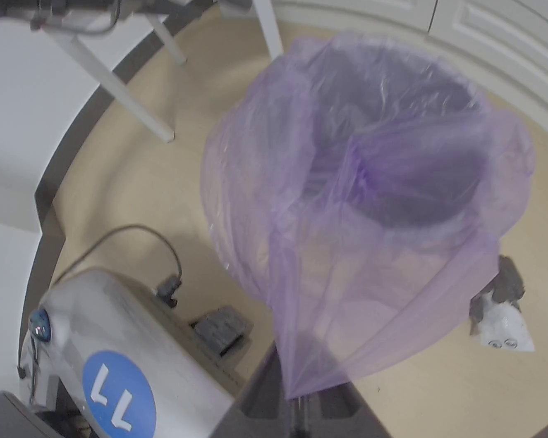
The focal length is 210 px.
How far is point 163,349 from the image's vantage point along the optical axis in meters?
0.162

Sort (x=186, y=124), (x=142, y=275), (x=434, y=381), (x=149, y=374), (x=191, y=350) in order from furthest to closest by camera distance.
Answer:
1. (x=186, y=124)
2. (x=142, y=275)
3. (x=434, y=381)
4. (x=191, y=350)
5. (x=149, y=374)

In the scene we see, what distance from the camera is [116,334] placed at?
157 millimetres

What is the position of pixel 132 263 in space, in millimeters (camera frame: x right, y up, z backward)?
(-356, -109, -481)

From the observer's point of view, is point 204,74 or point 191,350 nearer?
point 191,350

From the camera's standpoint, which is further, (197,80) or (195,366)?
(197,80)

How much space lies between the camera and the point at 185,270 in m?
0.432

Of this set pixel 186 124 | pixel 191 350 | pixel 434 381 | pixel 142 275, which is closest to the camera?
pixel 191 350

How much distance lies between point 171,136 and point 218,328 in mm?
495

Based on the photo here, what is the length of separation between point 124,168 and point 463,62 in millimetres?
996

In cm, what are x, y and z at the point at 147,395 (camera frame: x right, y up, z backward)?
(-10.6, -14.1, -13.0)

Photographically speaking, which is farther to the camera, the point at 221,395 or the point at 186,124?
the point at 186,124

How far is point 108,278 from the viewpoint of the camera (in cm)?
20.6

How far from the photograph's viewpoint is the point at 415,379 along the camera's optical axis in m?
0.267

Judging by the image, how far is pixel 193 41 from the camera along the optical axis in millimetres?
698

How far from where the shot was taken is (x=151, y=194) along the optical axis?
1.693 feet

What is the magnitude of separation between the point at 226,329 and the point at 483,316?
15.78 inches

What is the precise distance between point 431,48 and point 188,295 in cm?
84.4

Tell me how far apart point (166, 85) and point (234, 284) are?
70.8 centimetres

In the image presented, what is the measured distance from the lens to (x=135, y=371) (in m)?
0.140

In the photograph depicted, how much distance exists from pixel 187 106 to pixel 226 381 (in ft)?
2.164

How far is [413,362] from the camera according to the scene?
0.911 feet

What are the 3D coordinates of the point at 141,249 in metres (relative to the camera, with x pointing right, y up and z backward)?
(-0.325, -0.072, -0.481)
